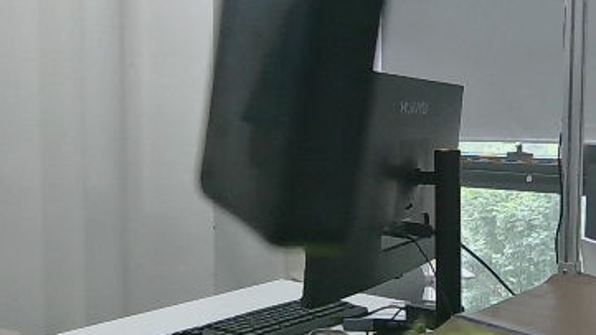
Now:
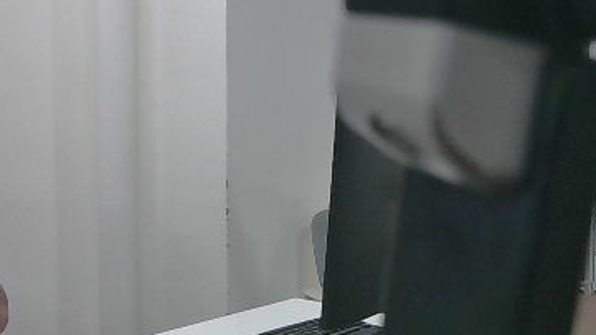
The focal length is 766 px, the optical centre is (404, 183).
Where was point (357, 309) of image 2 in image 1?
[341, 288]
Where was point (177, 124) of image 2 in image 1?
[164, 105]
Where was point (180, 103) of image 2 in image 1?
[167, 84]
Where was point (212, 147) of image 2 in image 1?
[198, 129]
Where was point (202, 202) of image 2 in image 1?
[188, 183]
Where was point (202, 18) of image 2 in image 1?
out of view
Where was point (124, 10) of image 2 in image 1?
out of view
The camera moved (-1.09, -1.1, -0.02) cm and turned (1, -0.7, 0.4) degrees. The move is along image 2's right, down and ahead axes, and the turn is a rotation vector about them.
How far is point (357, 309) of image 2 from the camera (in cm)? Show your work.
Match in image 1: (341, 288)
Lens distortion: small
With the camera's turn undone = (341, 288) rotated by (-1, 0.7, -0.4) degrees = (351, 302)
Parallax in y = 302 - 309 = -7 px, too small to triangulate
Depth ~ 105.1 cm
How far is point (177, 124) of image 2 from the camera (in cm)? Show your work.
Match in image 1: (164, 105)
Lens distortion: small
With the camera's turn undone = (164, 105) rotated by (-1, 0.7, -0.4) degrees = (174, 120)
Parallax in y = 120 - 124 = -4 px, too small to triangulate
Depth ~ 245.7 cm
